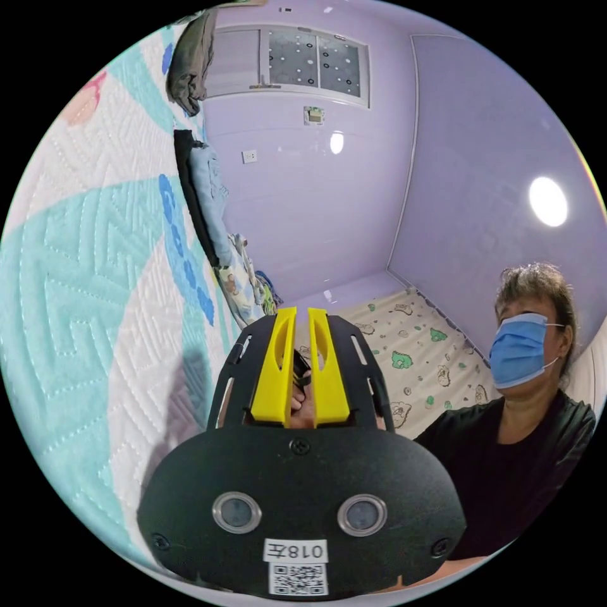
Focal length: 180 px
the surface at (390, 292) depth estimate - 280 centimeters
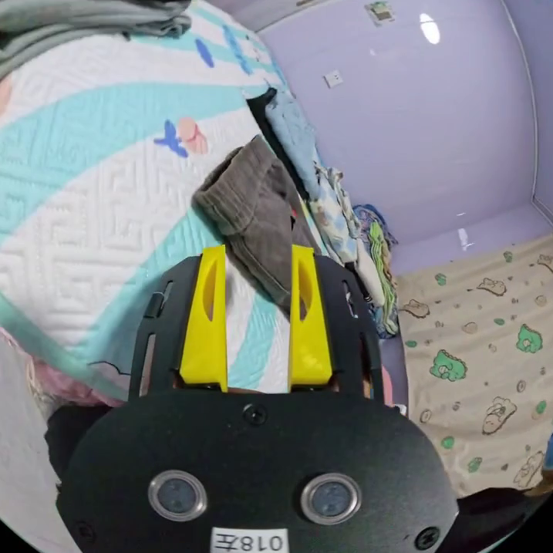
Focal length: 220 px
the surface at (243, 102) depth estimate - 47 centimeters
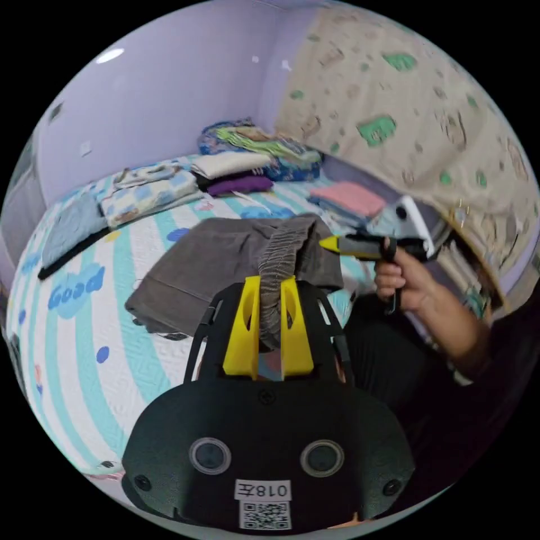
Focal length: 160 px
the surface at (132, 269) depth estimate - 37 centimeters
